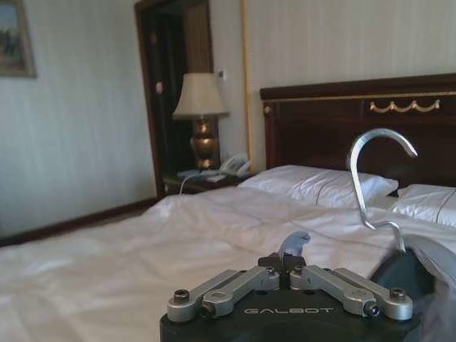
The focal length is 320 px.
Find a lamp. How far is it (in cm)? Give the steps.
Location: (200, 103)
Opposite edges: (191, 146), (211, 73)
Apparent span = √((211 - 191)² + (146 - 73)²) = 76 px
Actual span ≈ 57.5 cm
Depth = focal length · actual span / apparent span = 320 · 57.5 / 76 = 242.1 cm
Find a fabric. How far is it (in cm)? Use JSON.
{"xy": [84, 294], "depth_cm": 90.1}
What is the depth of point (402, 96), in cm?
166.7
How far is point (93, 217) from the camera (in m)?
3.329
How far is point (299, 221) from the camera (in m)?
1.209
